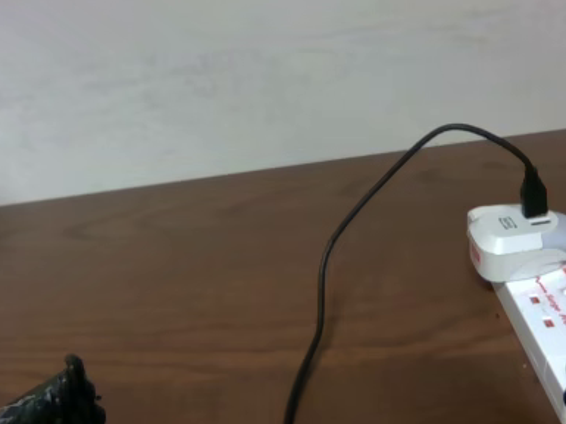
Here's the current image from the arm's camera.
In this wrist-cam shot, is the white plug near 522,246 right of the fingers?
[A] No
[B] Yes

[B] Yes

The white plug near 522,246 — how far ahead of the fingertips along the approach axis?
[A] 125 millimeters
[B] 214 millimeters
[C] 367 millimeters
[D] 629 millimeters

[B] 214 millimeters

